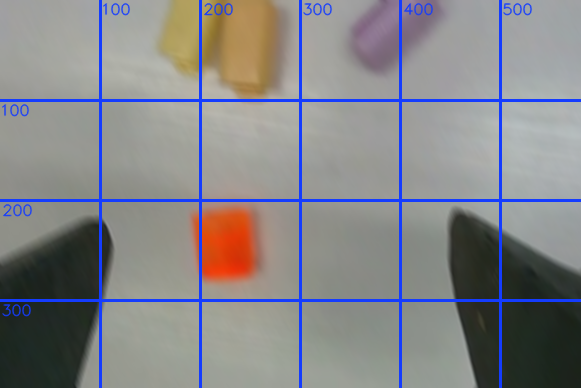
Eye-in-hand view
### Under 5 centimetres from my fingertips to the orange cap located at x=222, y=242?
No

